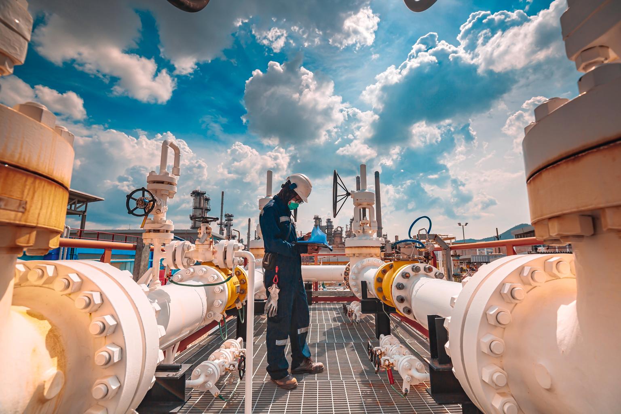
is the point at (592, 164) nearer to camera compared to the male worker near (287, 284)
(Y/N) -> Y.
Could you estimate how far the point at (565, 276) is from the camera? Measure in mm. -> 1439
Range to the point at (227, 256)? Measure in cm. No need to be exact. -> 277
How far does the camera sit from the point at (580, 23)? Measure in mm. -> 1122
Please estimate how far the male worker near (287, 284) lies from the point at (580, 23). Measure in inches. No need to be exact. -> 92
